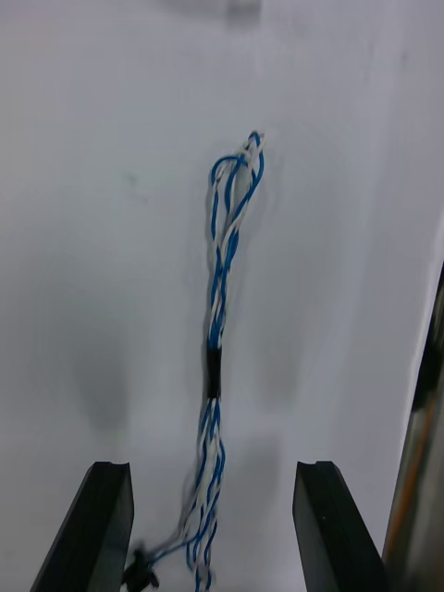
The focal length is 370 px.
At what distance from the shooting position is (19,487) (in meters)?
0.12

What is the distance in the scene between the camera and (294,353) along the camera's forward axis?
0.12m

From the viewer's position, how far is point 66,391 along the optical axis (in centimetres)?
11.1

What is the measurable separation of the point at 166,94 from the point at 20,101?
3.7cm

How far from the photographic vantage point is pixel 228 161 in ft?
0.33

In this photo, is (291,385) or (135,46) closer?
(135,46)

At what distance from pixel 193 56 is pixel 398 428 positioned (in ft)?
0.44

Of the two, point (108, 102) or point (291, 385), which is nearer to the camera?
point (108, 102)

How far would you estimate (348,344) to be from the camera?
11.8 centimetres

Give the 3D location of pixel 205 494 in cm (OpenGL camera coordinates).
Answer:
(-0.3, -6.9, -12.6)

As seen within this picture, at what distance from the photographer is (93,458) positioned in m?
0.12

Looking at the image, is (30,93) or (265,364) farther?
(265,364)

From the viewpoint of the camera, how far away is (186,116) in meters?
0.10

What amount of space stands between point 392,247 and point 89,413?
0.11 meters

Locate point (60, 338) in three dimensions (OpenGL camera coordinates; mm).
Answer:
(-45, -12, -107)

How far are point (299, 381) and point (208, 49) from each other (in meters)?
0.10

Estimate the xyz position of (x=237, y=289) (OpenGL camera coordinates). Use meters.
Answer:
(0.007, 0.002, -0.109)

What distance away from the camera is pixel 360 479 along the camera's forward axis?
0.13m

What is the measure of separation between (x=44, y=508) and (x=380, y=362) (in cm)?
12.2

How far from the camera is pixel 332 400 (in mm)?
123

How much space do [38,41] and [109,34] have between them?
0.02 metres
